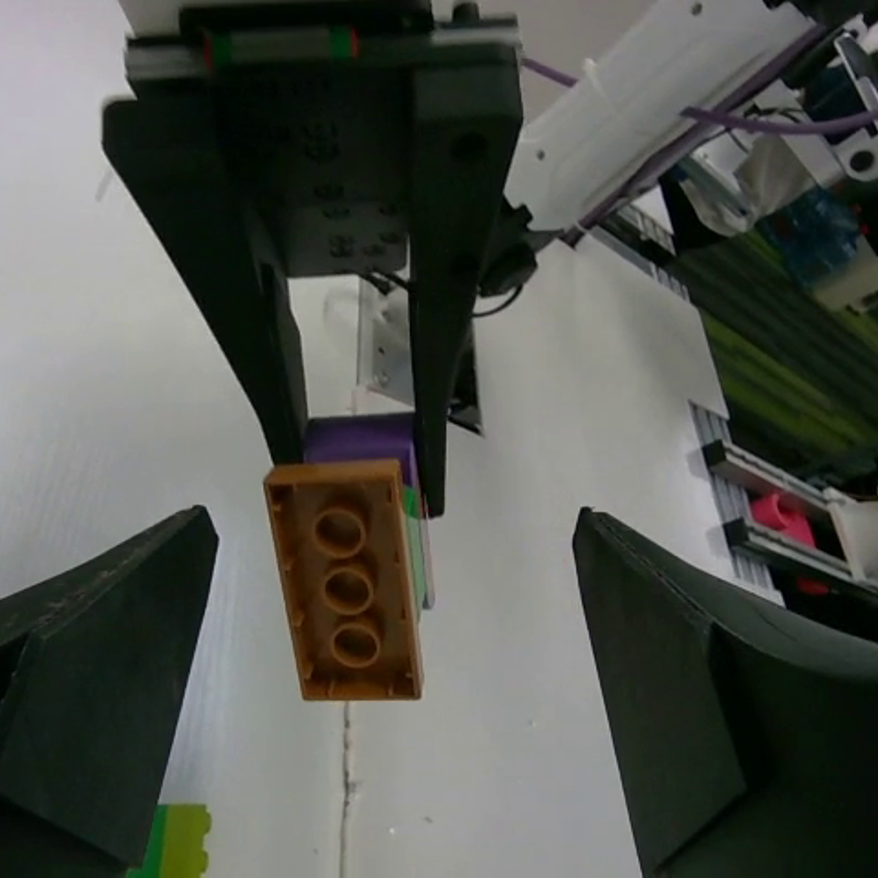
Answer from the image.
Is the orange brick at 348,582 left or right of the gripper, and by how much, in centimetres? 1.2 centimetres left.
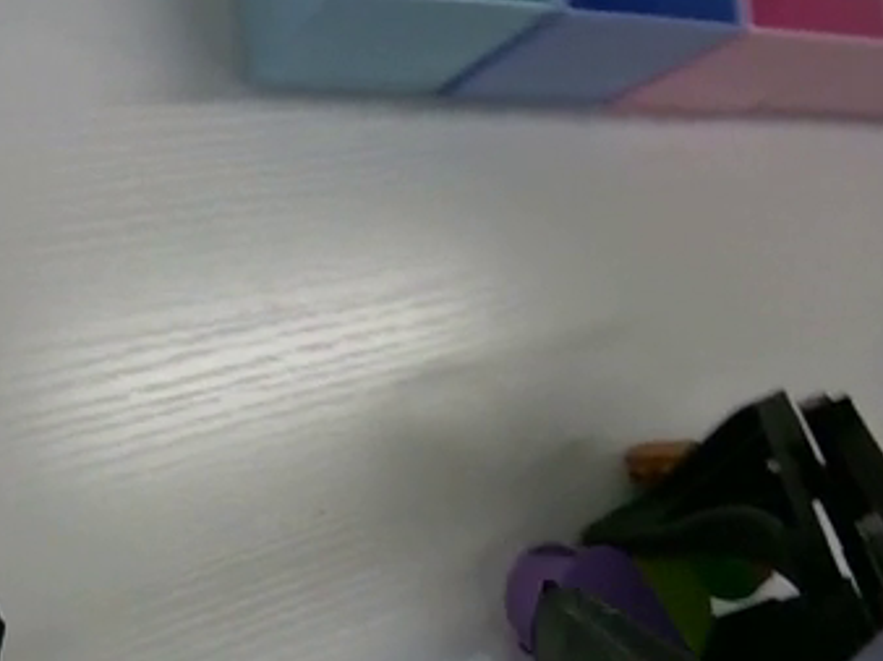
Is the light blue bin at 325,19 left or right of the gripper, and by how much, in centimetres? 1.3 centimetres right.
